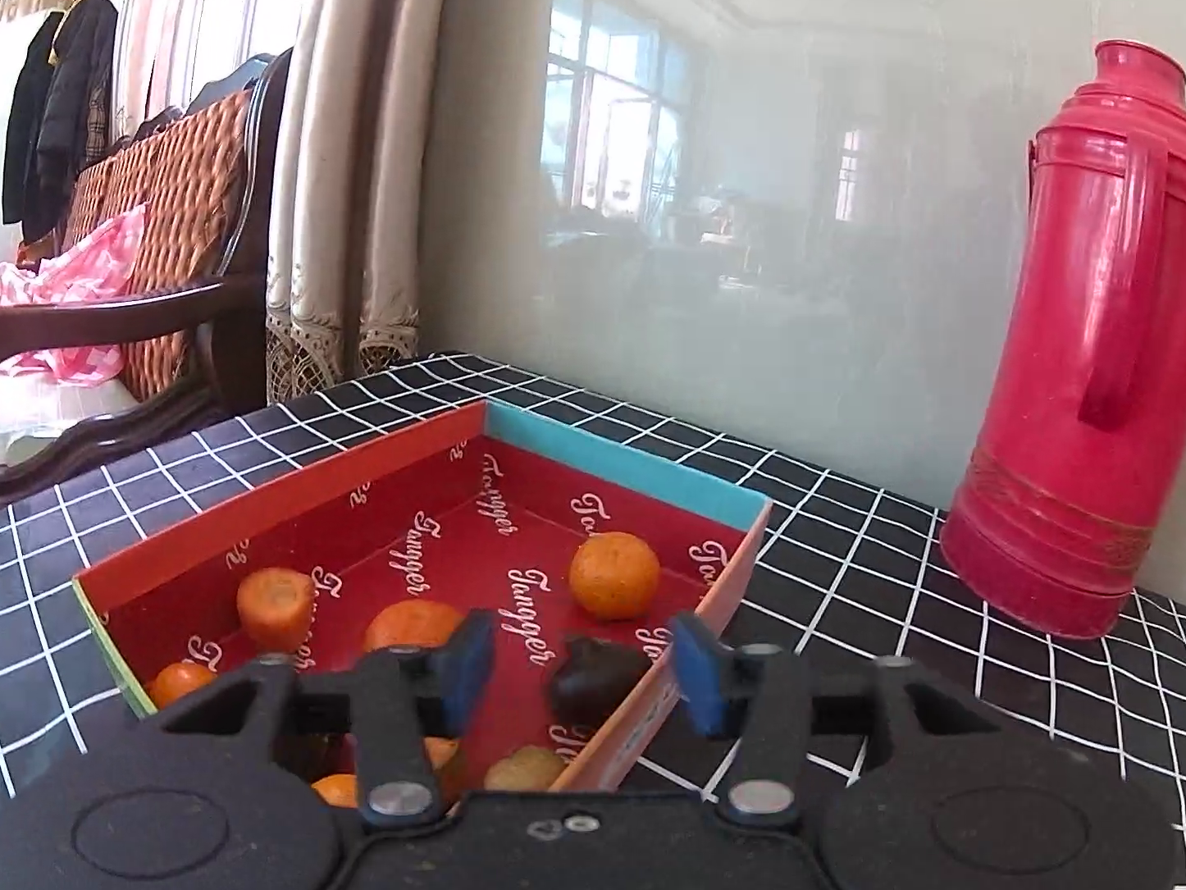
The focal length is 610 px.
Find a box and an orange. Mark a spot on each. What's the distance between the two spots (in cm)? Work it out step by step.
Box: pixel (467, 508), depth ~ 34.3 cm
Orange: pixel (613, 568), depth ~ 25.6 cm
Difference in the image plane ~ 8.1 cm
Depth difference = 34.3 - 25.6 = 8.7 cm
Straight-line distance = sqrt(difference in the image plane**2 + depth difference**2) = sqrt(8.1**2 + 8.7**2) = 11.9 cm
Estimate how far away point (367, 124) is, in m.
0.537
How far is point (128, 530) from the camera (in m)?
0.275
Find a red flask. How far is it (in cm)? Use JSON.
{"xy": [1046, 479], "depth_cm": 27.1}
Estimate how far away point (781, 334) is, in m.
0.483
